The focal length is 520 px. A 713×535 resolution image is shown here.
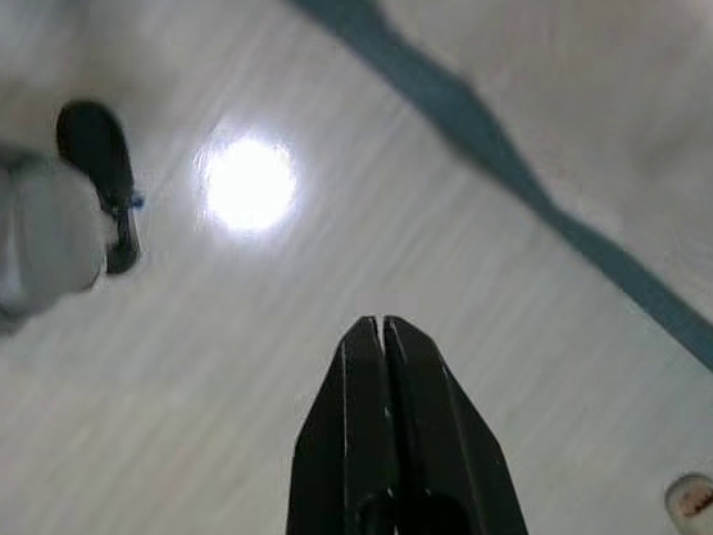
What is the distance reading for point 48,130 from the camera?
21.14 inches

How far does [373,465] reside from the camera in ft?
0.223

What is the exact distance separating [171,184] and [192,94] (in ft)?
0.340

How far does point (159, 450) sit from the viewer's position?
65.6cm

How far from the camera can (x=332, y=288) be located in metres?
0.670

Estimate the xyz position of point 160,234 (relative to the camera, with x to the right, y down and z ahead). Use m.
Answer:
(-0.229, -0.039, 0.599)

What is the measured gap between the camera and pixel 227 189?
60.6 centimetres

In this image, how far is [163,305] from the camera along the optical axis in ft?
2.042

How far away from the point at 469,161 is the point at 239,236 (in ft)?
1.007

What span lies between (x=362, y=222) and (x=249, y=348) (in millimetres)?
215

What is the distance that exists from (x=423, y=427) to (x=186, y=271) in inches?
23.14

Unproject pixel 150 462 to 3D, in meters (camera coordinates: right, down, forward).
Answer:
(-0.264, 0.250, 0.656)

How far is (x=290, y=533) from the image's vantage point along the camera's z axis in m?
0.066

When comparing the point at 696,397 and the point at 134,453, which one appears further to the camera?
the point at 696,397

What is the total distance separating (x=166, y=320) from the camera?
2.057 ft

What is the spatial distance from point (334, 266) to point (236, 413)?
232 mm

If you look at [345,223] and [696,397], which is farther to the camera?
[696,397]

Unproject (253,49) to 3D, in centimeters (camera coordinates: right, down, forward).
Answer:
(-11.6, -24.4, 57.5)

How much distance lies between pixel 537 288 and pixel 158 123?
0.540 meters

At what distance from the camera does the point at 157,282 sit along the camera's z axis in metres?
0.614

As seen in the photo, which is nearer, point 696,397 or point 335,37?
point 335,37
